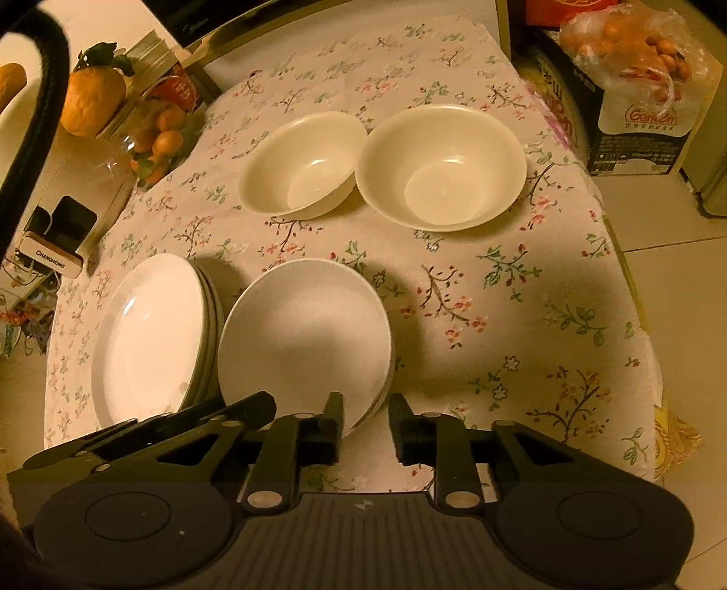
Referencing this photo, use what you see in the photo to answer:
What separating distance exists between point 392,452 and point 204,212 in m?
0.306

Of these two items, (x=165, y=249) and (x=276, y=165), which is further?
(x=165, y=249)

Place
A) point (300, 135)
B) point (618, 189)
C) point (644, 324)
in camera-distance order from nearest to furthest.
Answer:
point (644, 324) → point (300, 135) → point (618, 189)

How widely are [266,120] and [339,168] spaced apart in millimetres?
165

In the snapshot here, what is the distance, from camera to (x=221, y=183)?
0.334m

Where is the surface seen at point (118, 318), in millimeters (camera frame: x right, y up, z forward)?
(-258, 1, 282)

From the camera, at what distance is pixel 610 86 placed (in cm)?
30.8

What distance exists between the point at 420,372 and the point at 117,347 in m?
0.297

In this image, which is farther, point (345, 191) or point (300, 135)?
point (300, 135)

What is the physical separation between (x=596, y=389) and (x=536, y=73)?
70.4 centimetres

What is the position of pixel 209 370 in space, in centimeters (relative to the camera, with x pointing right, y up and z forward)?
(-10.8, -3.5, 21.4)

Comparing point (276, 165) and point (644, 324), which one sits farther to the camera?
point (276, 165)

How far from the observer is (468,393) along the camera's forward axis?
195 millimetres

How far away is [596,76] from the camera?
0.316 meters

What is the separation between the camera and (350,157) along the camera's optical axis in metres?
0.276

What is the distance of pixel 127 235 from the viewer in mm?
363

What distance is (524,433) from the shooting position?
77mm

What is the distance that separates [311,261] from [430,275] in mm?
87

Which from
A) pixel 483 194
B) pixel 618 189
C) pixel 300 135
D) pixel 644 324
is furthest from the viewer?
pixel 618 189

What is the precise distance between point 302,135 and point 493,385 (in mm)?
261

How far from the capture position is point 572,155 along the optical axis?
0.726 ft

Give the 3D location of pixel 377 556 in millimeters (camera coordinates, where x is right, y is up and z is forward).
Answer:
(2, -36, 42)

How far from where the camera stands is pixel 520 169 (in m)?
0.192
